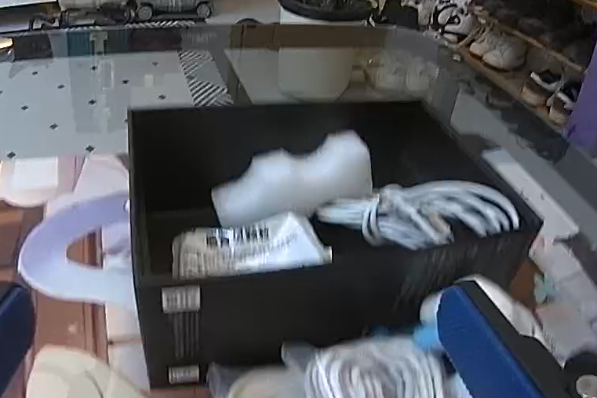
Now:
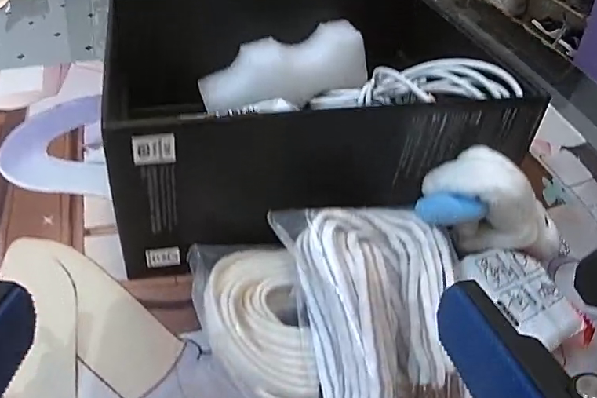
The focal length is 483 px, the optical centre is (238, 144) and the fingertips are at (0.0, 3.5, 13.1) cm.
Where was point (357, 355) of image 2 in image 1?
out of view
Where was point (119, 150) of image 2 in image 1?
[150, 298]
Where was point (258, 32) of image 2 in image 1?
[269, 142]
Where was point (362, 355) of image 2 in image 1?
out of view
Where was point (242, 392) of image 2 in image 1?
out of view
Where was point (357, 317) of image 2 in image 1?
out of view
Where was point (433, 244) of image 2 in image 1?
[427, 370]
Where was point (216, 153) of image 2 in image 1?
[235, 301]
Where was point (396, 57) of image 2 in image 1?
[400, 162]
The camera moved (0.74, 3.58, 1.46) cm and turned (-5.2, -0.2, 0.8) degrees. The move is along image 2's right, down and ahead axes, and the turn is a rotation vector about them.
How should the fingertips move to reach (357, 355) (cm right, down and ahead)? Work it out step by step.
Same point in image 1: out of view, so can't triangulate
Depth by eye: about 11.7 cm
Right of the camera: about 3.1 cm
Down from the camera: about 5.6 cm
From the fingertips = (right, down, depth) - fingertips = (3.1, 5.6, 11.7) - (0.0, 3.5, 13.1) = (3.1, 2.1, -1.4) cm
Between the fingers? maybe
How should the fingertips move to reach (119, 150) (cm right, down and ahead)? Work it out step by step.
Same point in image 1: (150, 298)
Lens distortion: too large to triangulate
Depth by eye: about 14.1 cm
Right of the camera = (x - centre x) * depth / focal length = (119 - 238) * 14.1 / 483 = -3.5 cm
Down from the camera = (y - centre y) * depth / focal length = (150 - 144) * 14.1 / 483 = 0.2 cm
From the fingertips = (right, down, depth) - fingertips = (-3.5, 0.2, 14.1) - (0.0, 3.5, 13.1) = (-3.5, -3.3, 1.0) cm
Between the fingers? no
